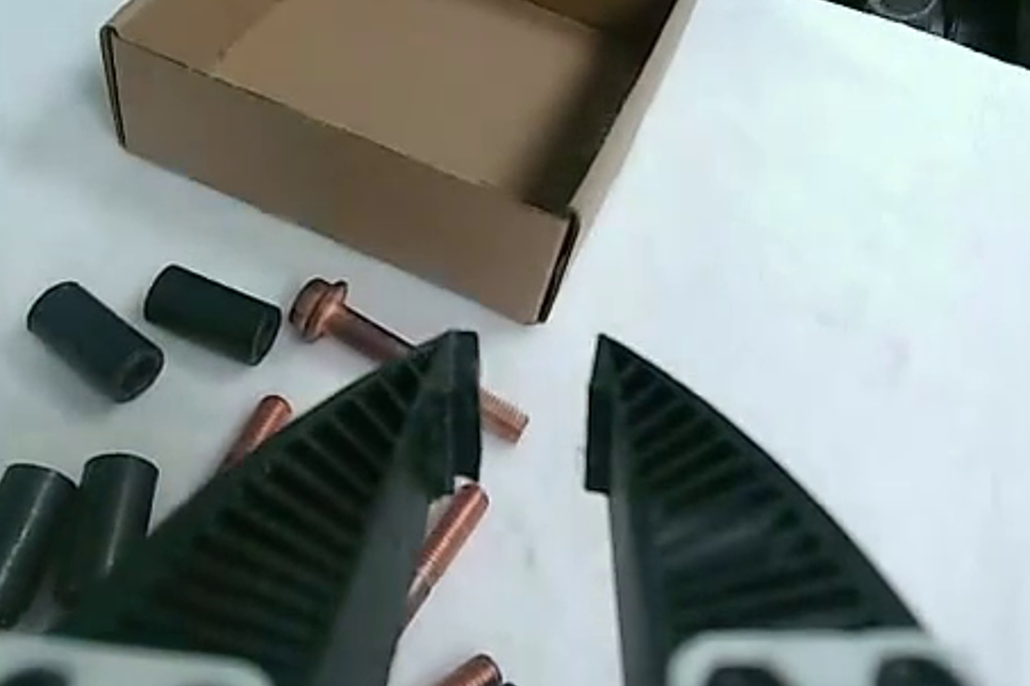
| the sleeves tip-to-tip length | 37 millimeters |
| width across the sleeves | 18 millimeters |
| the bolts located at (358, 323) to the box located at (335, 180) straight line | 42 millimeters |
